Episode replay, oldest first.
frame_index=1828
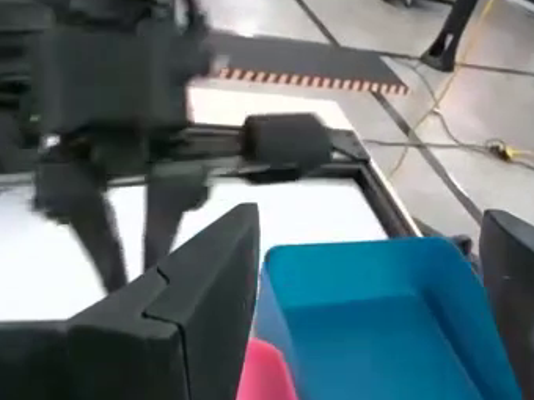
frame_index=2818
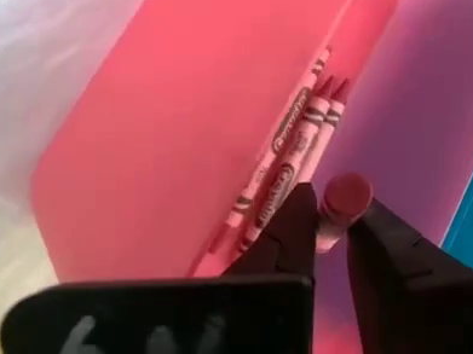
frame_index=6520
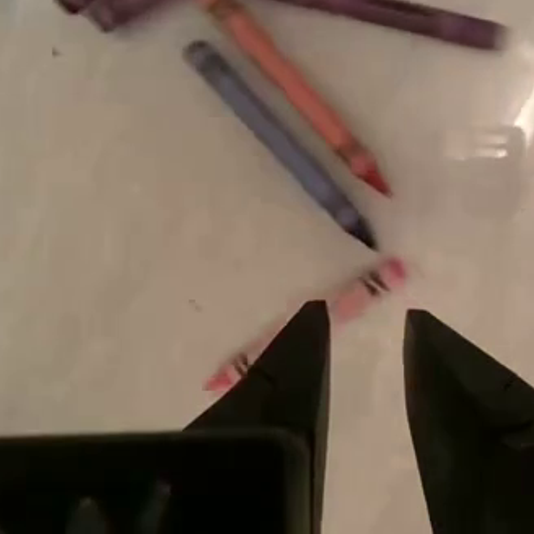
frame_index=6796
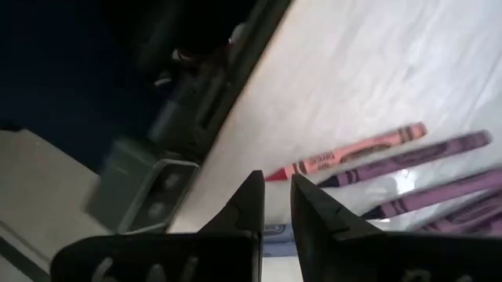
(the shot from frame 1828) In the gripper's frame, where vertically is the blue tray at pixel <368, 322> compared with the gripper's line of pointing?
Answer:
I'd say 0.242 m down.
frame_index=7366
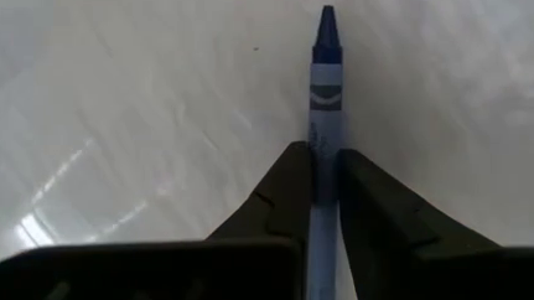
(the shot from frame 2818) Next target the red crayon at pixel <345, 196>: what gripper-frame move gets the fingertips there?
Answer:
0.002 m to the right, 0.010 m up and 0.012 m back, gripper frame.
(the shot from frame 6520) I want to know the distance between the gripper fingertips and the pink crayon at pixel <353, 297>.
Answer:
0.112 m away.
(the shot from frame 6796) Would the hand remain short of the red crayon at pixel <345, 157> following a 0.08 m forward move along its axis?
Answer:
No
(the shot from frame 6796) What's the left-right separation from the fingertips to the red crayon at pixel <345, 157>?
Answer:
Roughly 0.052 m to the right.
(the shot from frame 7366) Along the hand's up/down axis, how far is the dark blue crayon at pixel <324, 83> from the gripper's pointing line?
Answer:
Shift 0.025 m up to line up.
